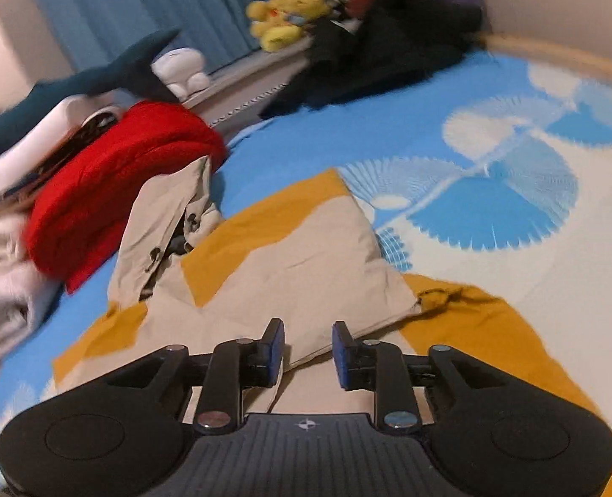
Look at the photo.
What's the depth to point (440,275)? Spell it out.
thirty-one centimetres

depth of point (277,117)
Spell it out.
eighty-seven centimetres

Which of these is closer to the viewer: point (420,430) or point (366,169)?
point (420,430)

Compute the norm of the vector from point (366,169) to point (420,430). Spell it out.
forty-eight centimetres

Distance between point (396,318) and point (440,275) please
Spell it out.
eight centimetres

